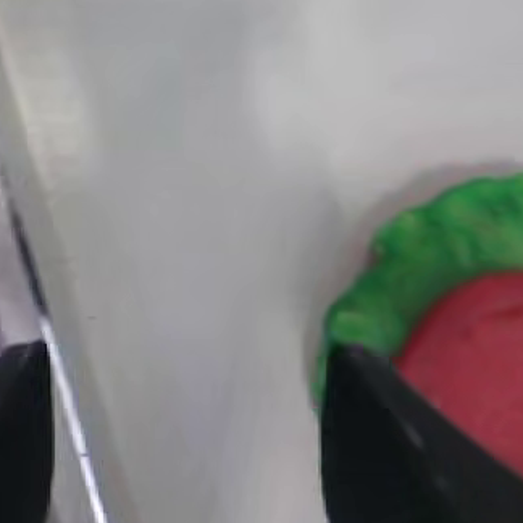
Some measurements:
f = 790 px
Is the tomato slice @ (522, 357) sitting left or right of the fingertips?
Right, judging by the image.
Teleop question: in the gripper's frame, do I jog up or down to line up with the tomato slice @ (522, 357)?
Shift down.
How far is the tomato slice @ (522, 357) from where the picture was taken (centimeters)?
That's 21.6 cm.
